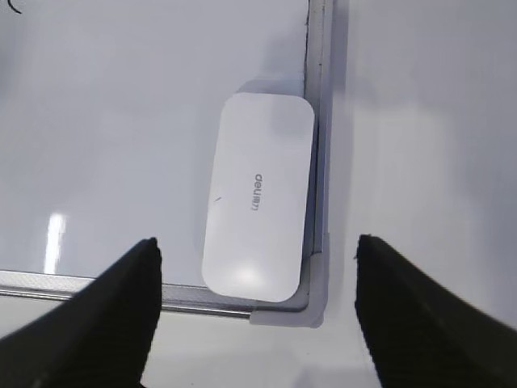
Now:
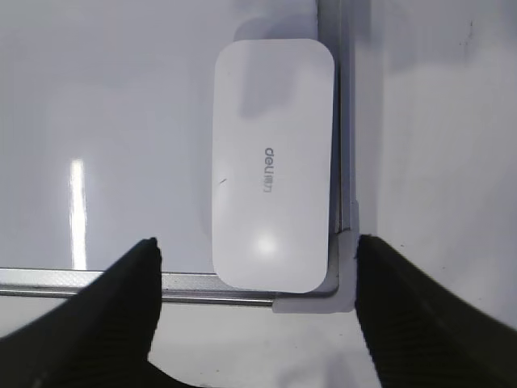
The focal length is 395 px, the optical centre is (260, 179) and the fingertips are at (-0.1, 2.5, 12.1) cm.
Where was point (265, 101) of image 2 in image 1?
[258, 138]
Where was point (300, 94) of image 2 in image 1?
[286, 135]
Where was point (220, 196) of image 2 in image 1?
[215, 212]
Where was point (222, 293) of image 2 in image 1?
[205, 304]
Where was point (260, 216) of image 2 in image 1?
[246, 230]
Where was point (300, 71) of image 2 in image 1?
[287, 118]
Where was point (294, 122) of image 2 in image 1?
[280, 156]
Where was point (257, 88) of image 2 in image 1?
[252, 128]
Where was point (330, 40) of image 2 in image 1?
[313, 100]
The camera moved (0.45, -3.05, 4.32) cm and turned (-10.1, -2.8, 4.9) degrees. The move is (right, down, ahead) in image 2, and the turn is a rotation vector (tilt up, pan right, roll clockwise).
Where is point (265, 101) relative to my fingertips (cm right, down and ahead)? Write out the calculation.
Same point in image 1: (258, 138)
Lens distortion: small
Without the rotation = (258, 138) rotated by (10.1, 2.8, -4.9) degrees = (271, 65)
Parallax in y = 65 − 101 = -36 px
Pixels from centre = 65 − 179 = -114 px
Depth = (focal length × move down − pixels from centre × move ahead) ÷ parallax = (395 × (-3.05) − (-114) × 4.32) ÷ (-36) = (-1204.75 − (-492.48)) ÷ (-36) = -712.27 ÷ (-36) = 19.8 cm
Right of the camera = (x − centre x) × depth ÷ focal length = (265 − 260) × 19.8 ÷ 395 = 0.3 cm
Down from the camera = (y − centre y) × depth ÷ focal length = (101 − 179) × 19.8 ÷ 395 = -3.9 cm
From the fingertips = (right, down, depth) − fingertips = (0.3, -3.9, 19.8) − (-0.1, 2.5, 12.1) = (0.4, -6.4, 7.7) cm
Between the fingers? no
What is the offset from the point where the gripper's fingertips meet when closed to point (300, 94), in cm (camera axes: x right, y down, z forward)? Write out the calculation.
Same point in image 1: (286, 135)
Lens distortion: small
Without the rotation = (286, 135) rotated by (10.1, 2.8, -4.9) degrees = (300, 59)
Parallax in y = 59 − 94 = -35 px
Pixels from centre = 59 − 179 = -120 px
Depth = (focal length × move down − pixels from centre × move ahead) ÷ parallax = (395 × (-3.05) − (-120) × 4.32) ÷ (-35) = (-1204.75 − (-518.4)) ÷ (-35) = -686.35 ÷ (-35) = 19.6 cm
Right of the camera = (x − centre x) × depth ÷ focal length = (300 − 260) × 19.6 ÷ 395 = 2.0 cm
Down from the camera = (y − centre y) × depth ÷ focal length = (94 − 179) × 19.6 ÷ 395 = -4.2 cm
From the fingertips = (right, down, depth) − fingertips = (2.0, -4.2, 19.6) − (-0.1, 2.5, 12.1) = (2.1, -6.7, 7.5) cm
Between the fingers? no
